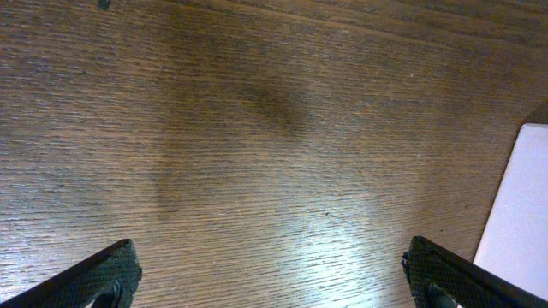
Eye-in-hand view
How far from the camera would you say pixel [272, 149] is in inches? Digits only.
4.5

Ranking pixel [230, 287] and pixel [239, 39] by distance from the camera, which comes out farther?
pixel [230, 287]

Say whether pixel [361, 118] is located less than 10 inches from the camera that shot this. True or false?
True

